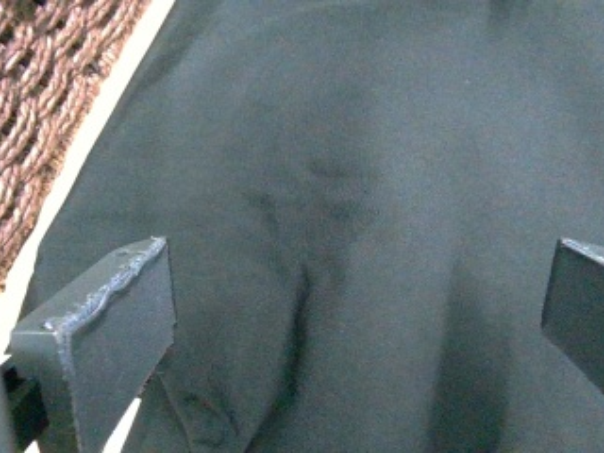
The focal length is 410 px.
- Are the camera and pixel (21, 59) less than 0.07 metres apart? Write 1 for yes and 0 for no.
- 0
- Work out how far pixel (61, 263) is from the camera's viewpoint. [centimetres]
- 14.3 centimetres.
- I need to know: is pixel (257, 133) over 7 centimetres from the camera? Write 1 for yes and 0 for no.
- 1
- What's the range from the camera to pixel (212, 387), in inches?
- 5.1 inches.
